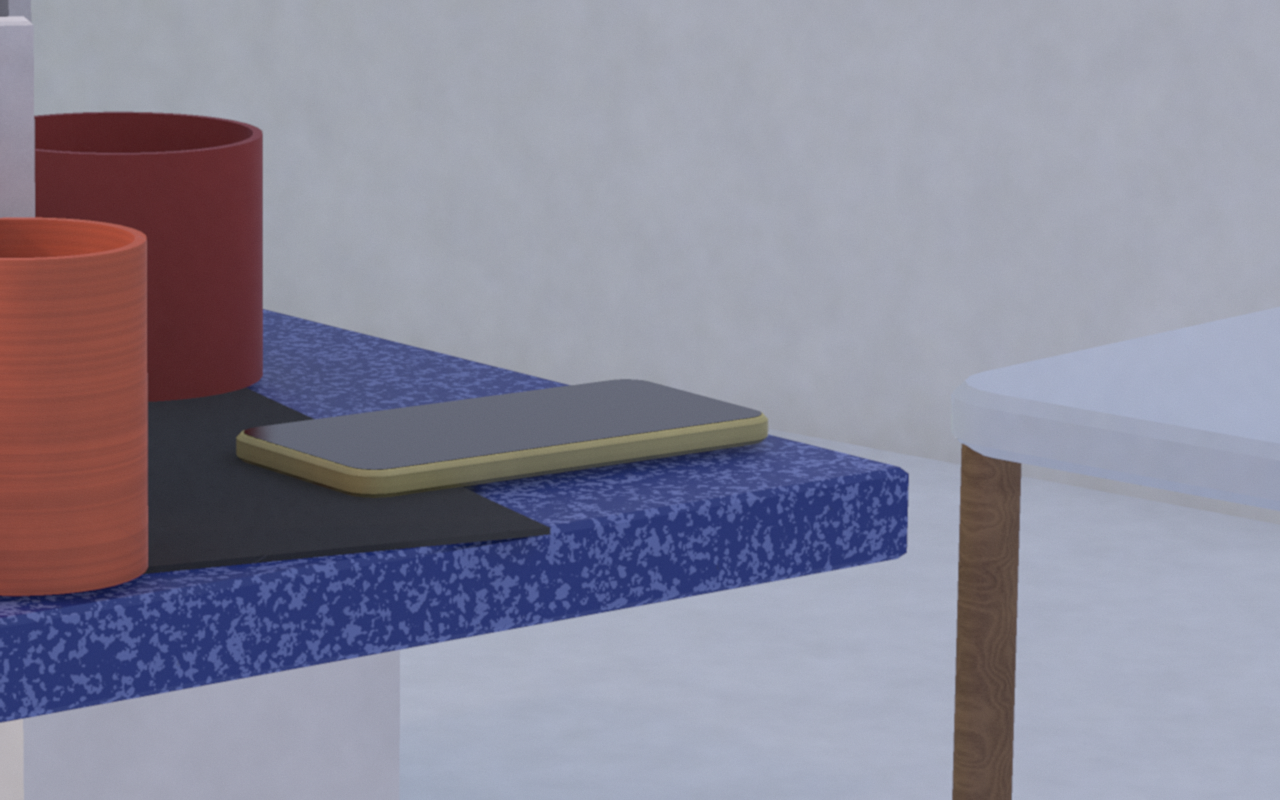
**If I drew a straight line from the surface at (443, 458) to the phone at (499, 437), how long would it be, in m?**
0.03 m.

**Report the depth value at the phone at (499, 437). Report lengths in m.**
1.59 m.

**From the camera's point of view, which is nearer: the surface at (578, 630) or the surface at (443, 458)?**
The surface at (443, 458).

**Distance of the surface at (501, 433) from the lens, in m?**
1.60 m.

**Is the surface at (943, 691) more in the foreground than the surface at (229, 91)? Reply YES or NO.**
YES.

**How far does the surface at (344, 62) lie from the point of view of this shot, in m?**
4.95 m.

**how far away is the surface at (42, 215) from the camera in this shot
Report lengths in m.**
1.67 m.

